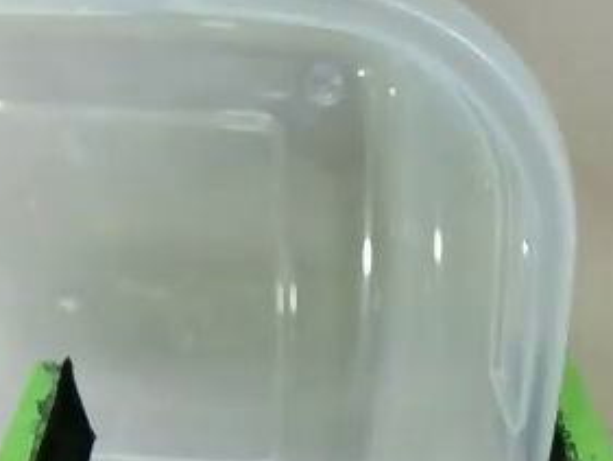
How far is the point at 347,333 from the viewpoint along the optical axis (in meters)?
0.195

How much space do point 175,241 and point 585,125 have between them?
0.352ft

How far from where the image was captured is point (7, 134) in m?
0.185

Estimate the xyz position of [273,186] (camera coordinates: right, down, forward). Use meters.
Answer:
(-0.008, -0.010, 0.183)

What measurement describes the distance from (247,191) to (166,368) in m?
0.054

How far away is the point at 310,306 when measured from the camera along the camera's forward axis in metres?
0.194

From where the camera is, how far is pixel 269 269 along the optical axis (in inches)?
7.54

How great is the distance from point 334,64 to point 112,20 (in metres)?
0.052

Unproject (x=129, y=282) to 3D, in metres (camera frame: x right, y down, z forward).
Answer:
(-0.045, 0.013, 0.197)

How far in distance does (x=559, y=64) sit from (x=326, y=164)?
2.55 inches

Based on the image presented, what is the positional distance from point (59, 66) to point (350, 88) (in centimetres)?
6.8

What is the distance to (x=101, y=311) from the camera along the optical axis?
200mm

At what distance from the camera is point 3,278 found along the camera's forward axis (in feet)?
0.663

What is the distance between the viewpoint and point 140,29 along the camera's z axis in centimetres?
17.2

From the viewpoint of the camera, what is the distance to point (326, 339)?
7.74 inches

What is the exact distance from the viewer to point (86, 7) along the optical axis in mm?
173

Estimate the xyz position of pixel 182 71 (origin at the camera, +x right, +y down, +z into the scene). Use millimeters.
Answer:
(-28, -36, 174)
